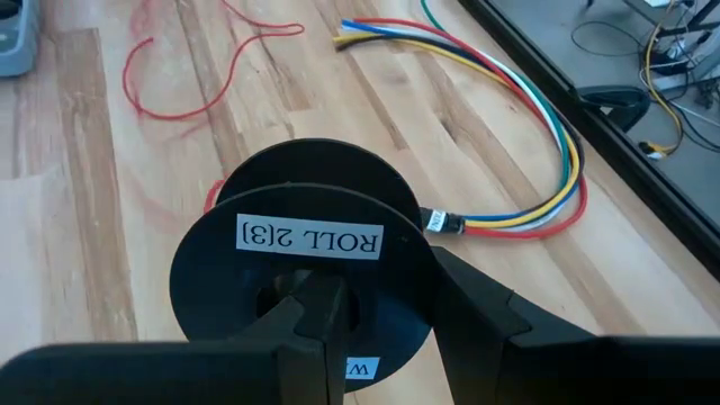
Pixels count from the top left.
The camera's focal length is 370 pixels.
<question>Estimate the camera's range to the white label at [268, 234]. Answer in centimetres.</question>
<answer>8.7 centimetres.</answer>
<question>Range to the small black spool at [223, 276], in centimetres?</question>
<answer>9.1 centimetres.</answer>
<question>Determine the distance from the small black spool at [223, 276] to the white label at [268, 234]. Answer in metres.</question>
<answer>0.017 metres.</answer>
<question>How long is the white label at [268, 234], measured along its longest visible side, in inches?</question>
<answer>1.4 inches.</answer>
